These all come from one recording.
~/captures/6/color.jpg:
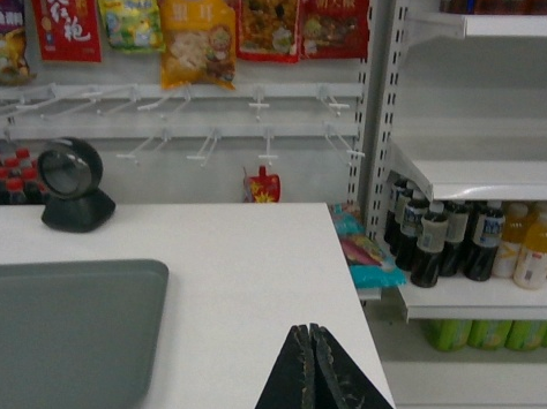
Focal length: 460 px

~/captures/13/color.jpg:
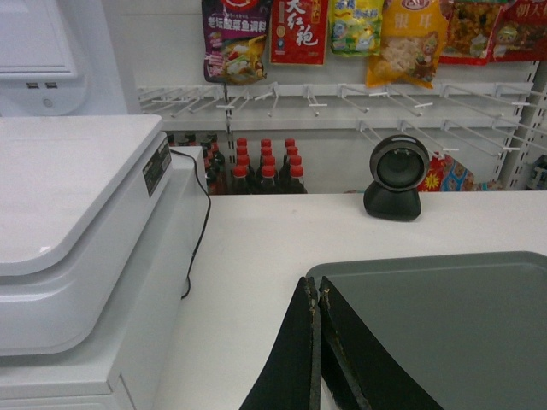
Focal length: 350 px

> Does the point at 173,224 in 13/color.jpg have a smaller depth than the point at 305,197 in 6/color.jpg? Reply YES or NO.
YES
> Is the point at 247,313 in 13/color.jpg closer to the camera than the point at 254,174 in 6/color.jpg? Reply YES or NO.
YES
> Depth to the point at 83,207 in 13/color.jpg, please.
9.2 in
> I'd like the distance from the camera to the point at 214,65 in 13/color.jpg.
35.4 in
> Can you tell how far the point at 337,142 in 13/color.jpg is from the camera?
41.8 in
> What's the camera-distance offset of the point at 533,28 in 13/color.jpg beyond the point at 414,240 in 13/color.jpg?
13.9 in
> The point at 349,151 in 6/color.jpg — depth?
47.9 in
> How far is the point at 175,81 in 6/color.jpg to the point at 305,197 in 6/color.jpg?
17.6 in
